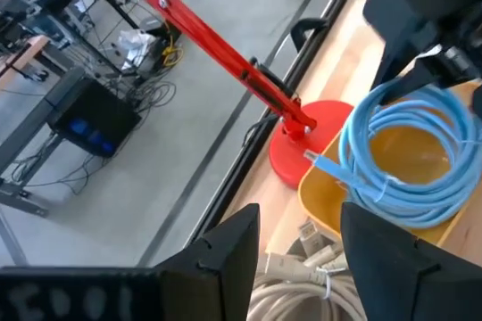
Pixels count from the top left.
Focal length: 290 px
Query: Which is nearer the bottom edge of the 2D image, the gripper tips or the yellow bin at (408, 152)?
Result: The gripper tips
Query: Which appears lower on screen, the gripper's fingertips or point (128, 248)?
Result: Point (128, 248)
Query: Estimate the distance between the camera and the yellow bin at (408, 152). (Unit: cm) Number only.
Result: 36.2
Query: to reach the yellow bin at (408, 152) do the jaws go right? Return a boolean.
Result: True
